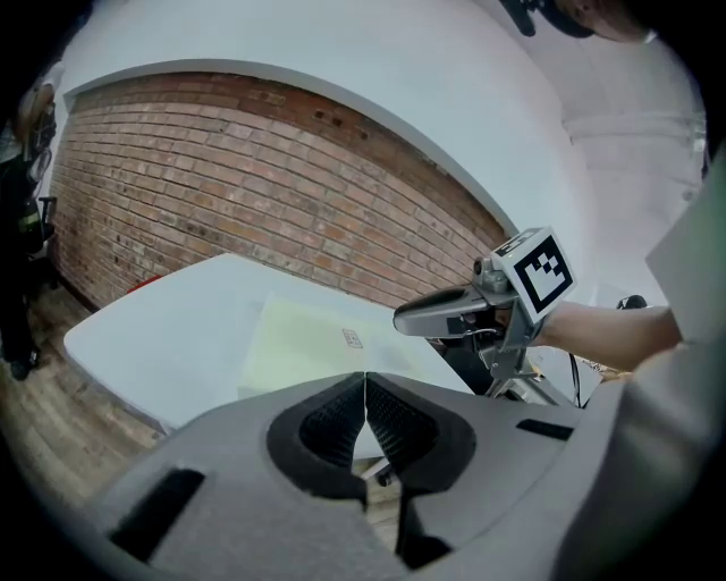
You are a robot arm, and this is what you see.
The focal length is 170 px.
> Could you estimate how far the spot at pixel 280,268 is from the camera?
The depth is 0.636m.
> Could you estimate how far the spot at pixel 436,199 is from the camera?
The depth is 0.689m.
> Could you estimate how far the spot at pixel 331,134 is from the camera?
The depth is 0.513m.
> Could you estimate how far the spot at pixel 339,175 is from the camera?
The depth is 0.575m.
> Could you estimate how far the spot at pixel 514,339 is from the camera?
The depth is 0.129m.
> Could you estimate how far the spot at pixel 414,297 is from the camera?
The depth is 0.831m.
